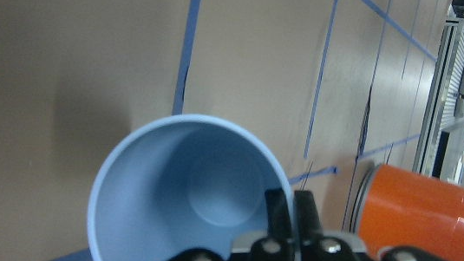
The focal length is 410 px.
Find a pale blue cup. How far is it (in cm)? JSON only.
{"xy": [181, 185], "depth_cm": 20.9}
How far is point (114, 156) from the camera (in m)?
0.145
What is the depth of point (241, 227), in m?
0.211
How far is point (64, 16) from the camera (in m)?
0.193
